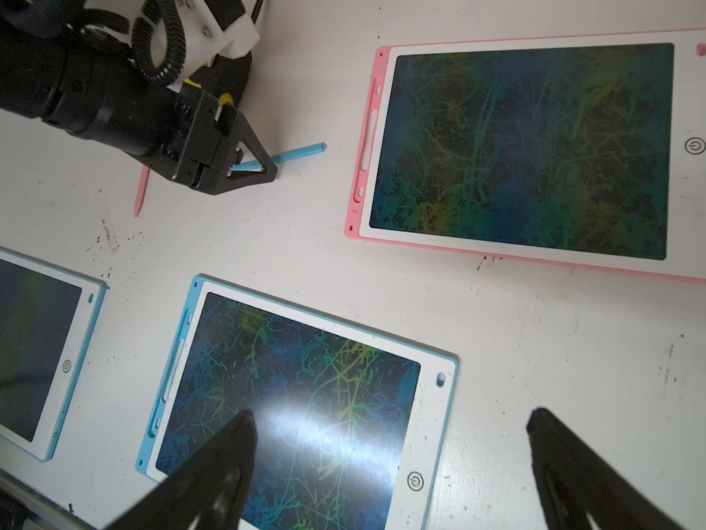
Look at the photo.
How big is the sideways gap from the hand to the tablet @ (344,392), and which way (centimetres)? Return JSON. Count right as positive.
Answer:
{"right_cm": -3.7}
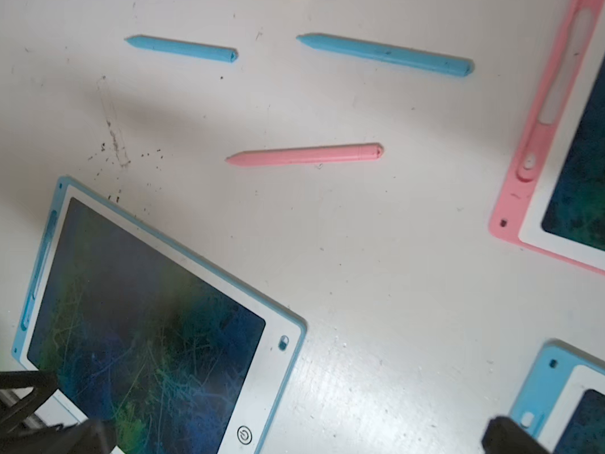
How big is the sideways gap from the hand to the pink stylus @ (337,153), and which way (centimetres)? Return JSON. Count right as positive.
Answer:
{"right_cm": 3.3}
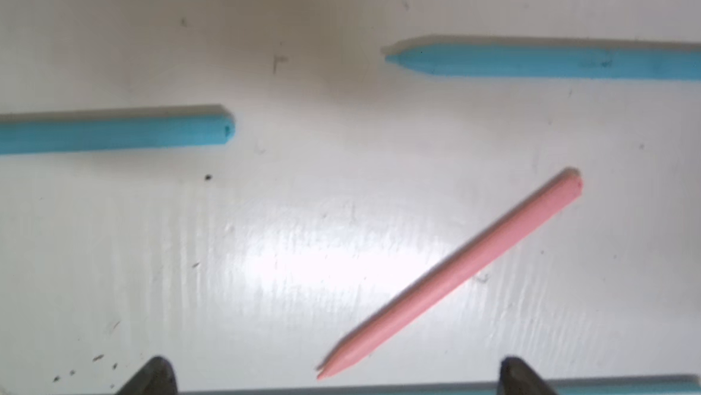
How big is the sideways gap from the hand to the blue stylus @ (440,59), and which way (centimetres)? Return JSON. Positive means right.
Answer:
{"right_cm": 3.2}
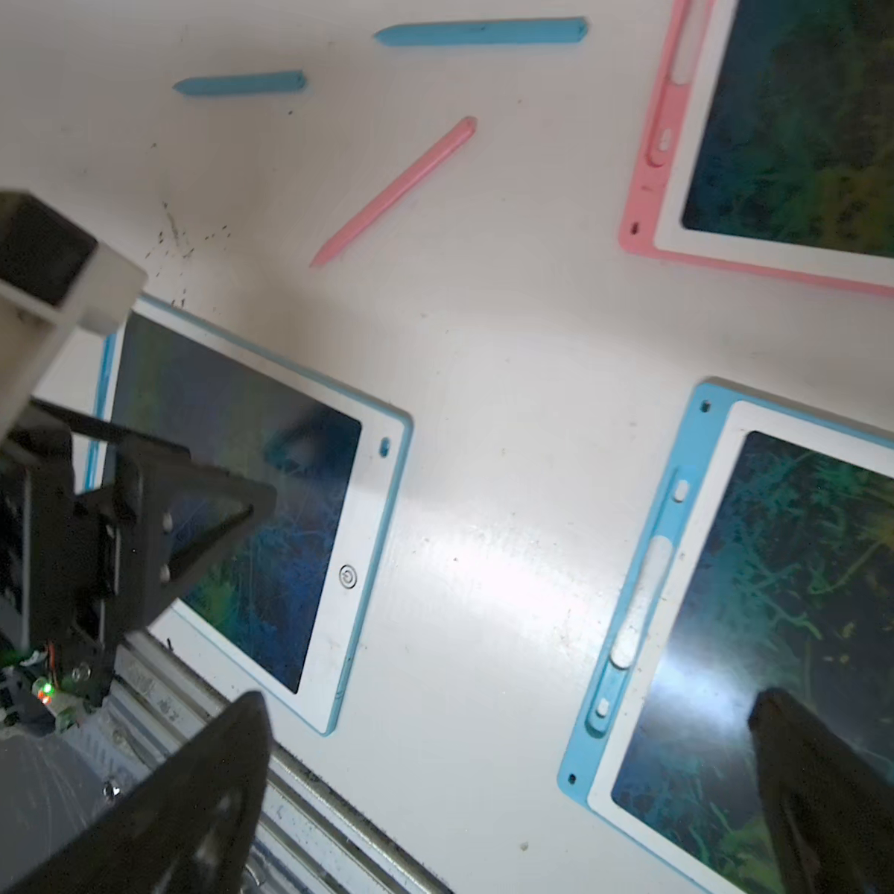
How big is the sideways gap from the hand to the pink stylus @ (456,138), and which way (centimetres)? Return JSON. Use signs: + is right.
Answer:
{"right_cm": -2.4}
